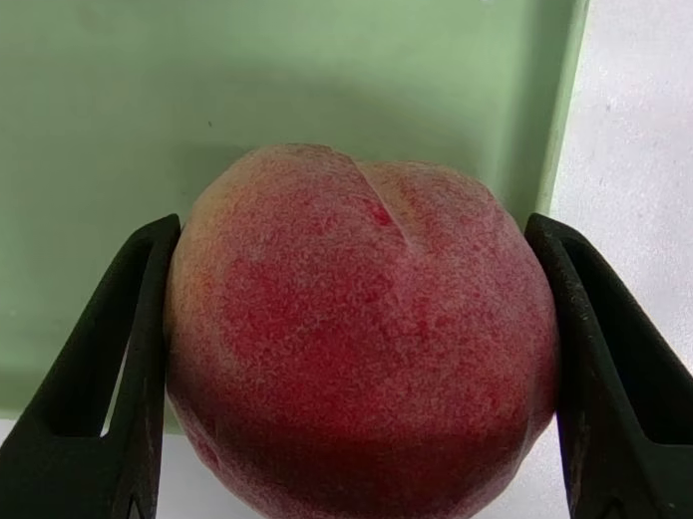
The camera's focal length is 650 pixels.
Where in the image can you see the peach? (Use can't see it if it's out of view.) (x=358, y=344)
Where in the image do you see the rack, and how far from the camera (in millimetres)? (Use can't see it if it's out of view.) can't see it
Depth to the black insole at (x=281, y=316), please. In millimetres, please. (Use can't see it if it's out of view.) can't see it
